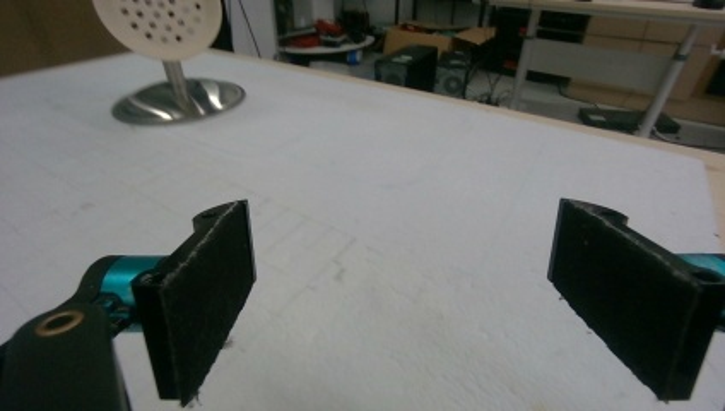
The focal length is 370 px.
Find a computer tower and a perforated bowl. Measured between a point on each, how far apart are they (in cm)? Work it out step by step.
Computer tower: pixel (453, 64), depth ~ 171.2 cm
Perforated bowl: pixel (166, 29), depth ~ 36.5 cm
Gap in the image plane ~ 77.8 cm
Depth gap = 171.2 - 36.5 = 134.7 cm
Distance = sqrt(gap in the image plane**2 + depth gap**2) = sqrt(77.8**2 + 134.7**2) = 155.6 cm
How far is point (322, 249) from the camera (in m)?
0.229
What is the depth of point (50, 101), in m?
0.444
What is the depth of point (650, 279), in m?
0.067
